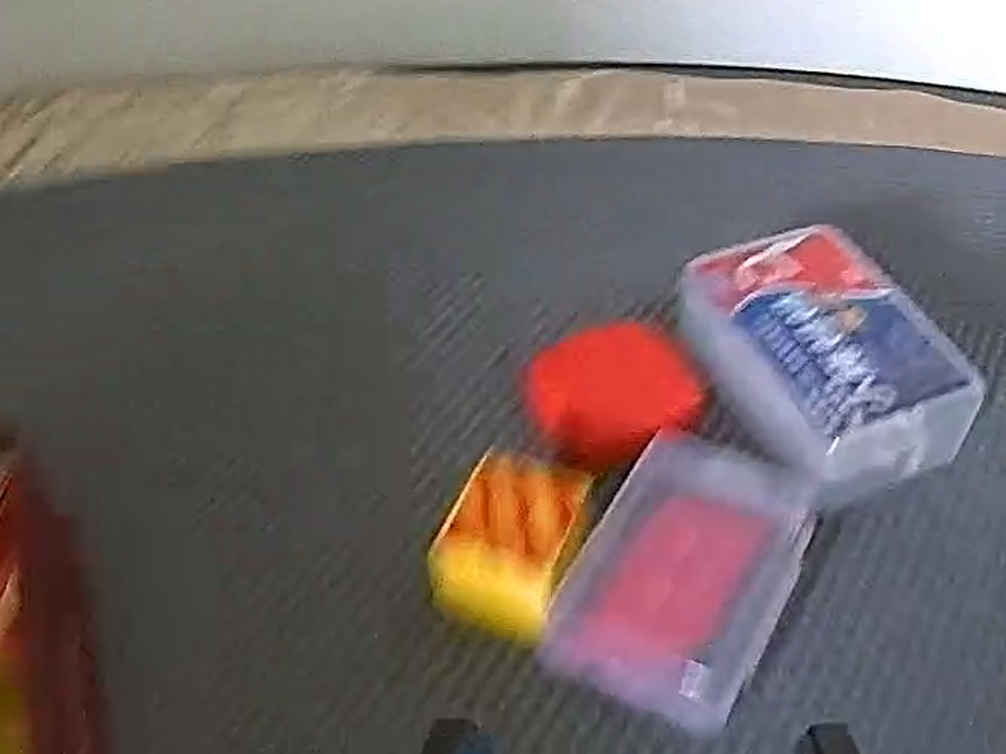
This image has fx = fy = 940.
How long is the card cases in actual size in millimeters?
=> 79 millimetres
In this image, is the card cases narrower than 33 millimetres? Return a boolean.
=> False
